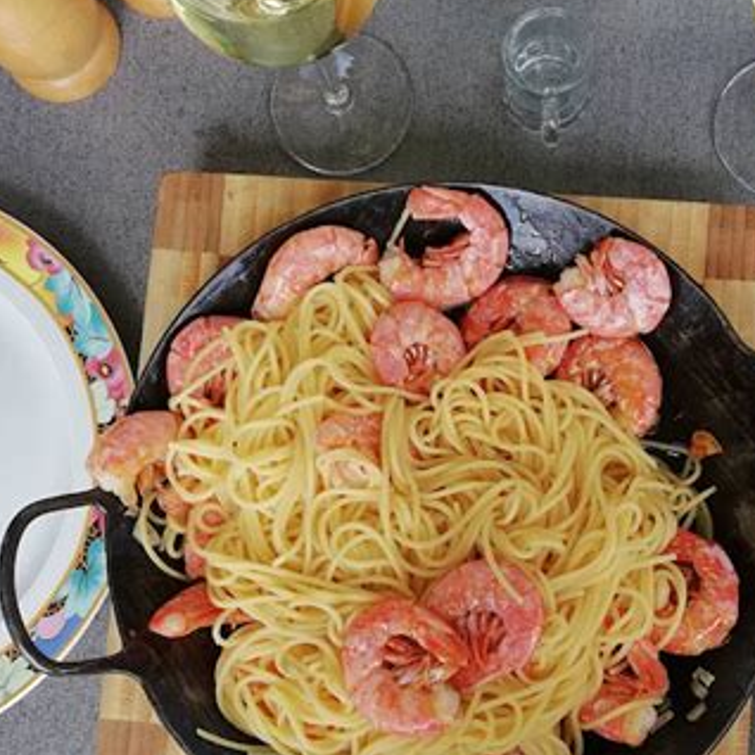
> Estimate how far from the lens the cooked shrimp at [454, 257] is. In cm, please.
75.1
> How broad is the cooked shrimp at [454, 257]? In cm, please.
4.8
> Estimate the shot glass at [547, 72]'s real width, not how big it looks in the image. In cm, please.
3.9
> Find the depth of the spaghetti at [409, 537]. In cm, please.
74.6
